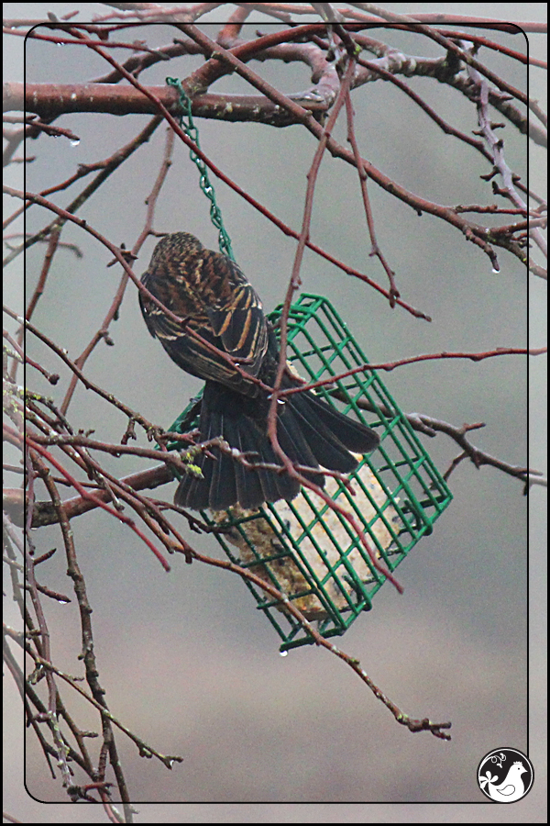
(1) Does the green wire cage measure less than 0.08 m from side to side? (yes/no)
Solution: no
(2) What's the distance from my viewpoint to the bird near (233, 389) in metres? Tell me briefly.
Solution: Around 0.677 m.
